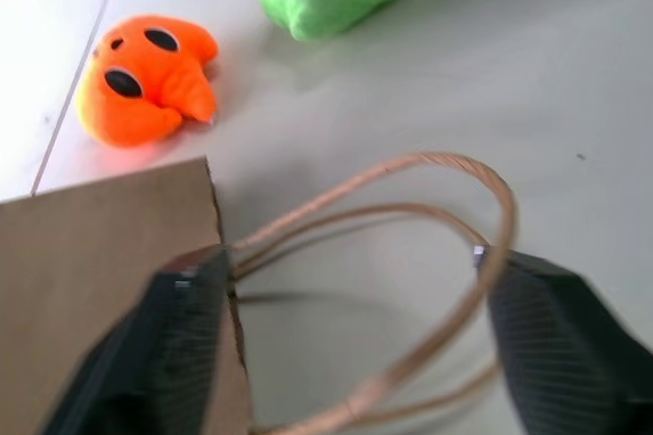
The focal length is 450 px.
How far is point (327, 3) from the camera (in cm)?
23.2
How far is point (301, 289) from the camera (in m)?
0.18
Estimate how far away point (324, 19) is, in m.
0.24
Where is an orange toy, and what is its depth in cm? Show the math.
Position in the image: (144, 82)
Edges: (145, 143), (148, 16)
Size in the image = √((148 - 145)² + (143 - 16)²) = 127 px
Real size ≈ 7.7 cm
Depth = focal length · real size / size in the image = 450 · 7.7 / 127 = 27.3 cm
